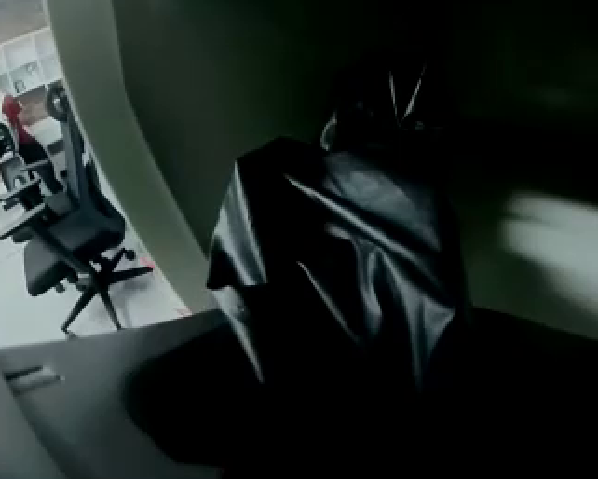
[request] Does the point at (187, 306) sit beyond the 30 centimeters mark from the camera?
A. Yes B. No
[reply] B
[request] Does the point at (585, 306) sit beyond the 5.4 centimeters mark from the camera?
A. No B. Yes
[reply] B
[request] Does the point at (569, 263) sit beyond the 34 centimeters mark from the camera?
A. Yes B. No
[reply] B
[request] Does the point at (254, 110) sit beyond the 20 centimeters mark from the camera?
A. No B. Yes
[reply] A
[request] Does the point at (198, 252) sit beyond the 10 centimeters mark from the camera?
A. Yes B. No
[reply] A
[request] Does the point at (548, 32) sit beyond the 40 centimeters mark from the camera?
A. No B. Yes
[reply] A
